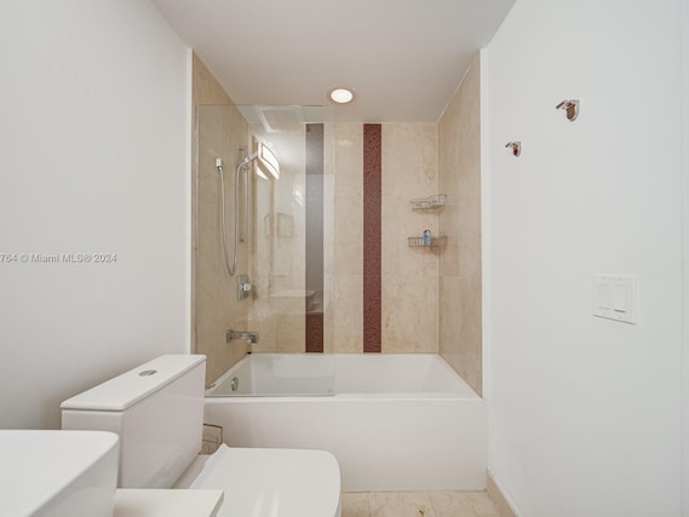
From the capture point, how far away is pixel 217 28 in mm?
1625

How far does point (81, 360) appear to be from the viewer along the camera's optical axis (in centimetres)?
107

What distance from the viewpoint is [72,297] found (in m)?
1.05

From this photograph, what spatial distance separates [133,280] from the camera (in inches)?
52.7

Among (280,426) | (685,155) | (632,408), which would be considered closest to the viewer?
(685,155)

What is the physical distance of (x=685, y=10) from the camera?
71 cm

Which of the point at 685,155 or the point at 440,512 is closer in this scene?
the point at 685,155

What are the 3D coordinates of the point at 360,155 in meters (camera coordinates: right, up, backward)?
(0.13, 0.85, -2.73)

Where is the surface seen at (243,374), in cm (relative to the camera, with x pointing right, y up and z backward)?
(-58, -68, -194)

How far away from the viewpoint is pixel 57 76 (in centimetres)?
100

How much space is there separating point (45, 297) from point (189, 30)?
1.42 meters

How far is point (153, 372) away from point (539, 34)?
6.15 feet

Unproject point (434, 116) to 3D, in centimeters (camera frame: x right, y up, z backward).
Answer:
(71, 112, -261)

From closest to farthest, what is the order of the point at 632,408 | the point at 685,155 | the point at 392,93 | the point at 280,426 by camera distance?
the point at 685,155
the point at 632,408
the point at 280,426
the point at 392,93

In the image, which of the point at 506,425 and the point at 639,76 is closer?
the point at 639,76

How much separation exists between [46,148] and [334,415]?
1584 mm

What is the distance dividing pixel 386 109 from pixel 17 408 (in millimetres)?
2488

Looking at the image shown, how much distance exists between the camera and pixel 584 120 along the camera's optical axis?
1.01 m

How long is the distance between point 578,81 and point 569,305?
716 millimetres

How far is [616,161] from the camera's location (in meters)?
0.89

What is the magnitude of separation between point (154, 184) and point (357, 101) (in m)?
1.48

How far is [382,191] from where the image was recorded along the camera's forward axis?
2.73 meters

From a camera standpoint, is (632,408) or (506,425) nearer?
(632,408)
